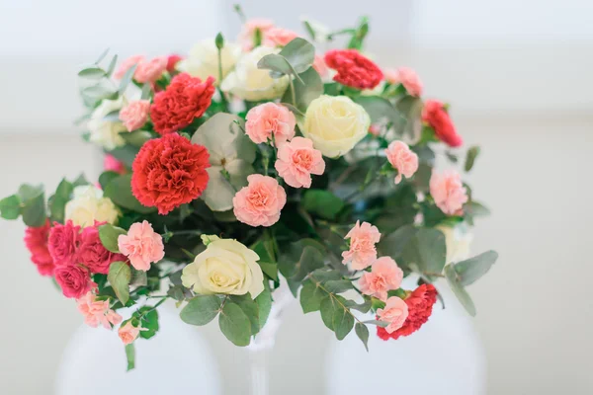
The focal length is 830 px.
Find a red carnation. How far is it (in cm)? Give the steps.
Pixel: (169, 172)
Endpoints: (134, 196), (205, 148)
Size in pixels = √((205 - 134)² + (196 - 148)²) = 86 px
Real size ≈ 6.9 cm
Depth = focal length · real size / size in pixels = 830 · 6.9 / 86 = 66.6 cm
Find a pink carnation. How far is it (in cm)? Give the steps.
Pixel: (259, 201)
Endpoints: (241, 221), (277, 181)
Size in pixels = √((277 - 241)² + (221 - 181)²) = 54 px
Real size ≈ 4.4 cm
Depth = focal length · real size / size in pixels = 830 · 4.4 / 54 = 67.6 cm
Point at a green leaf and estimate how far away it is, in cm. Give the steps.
Pixel: (125, 195)
Endpoints: (110, 181), (148, 212)
Size in pixels = √((148 - 110)² + (212 - 181)²) = 49 px
Real size ≈ 4.6 cm
Depth = focal length · real size / size in pixels = 830 · 4.6 / 49 = 77.9 cm
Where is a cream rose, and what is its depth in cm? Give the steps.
Pixel: (224, 270)
Endpoints: (184, 268), (261, 271)
Size in pixels = √((261 - 184)² + (271 - 268)²) = 77 px
Real size ≈ 6.4 cm
Depth = focal length · real size / size in pixels = 830 · 6.4 / 77 = 69.0 cm
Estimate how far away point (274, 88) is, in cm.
75.2
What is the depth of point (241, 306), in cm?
70.6
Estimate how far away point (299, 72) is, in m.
0.723
